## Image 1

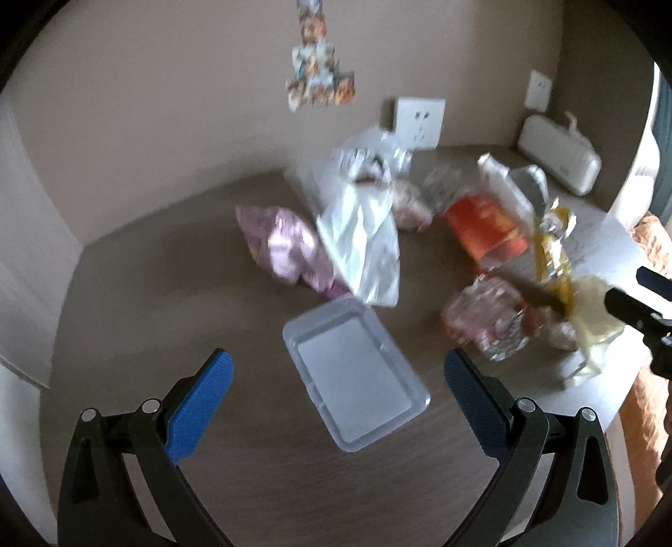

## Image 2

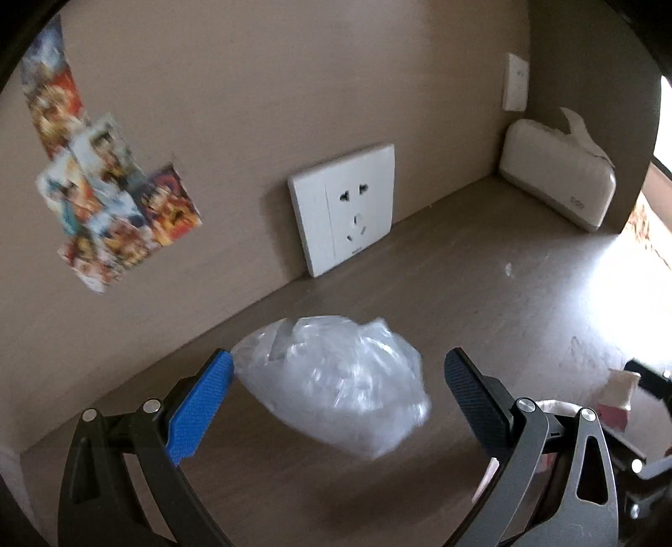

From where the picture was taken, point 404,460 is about 11.2 centimetres away.
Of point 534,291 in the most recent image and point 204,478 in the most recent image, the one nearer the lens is point 204,478 in the most recent image.
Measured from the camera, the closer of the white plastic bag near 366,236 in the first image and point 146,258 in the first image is the white plastic bag near 366,236 in the first image.
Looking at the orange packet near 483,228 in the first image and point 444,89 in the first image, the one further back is point 444,89 in the first image.
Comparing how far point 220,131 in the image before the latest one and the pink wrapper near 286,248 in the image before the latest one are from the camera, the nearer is the pink wrapper near 286,248 in the image before the latest one.
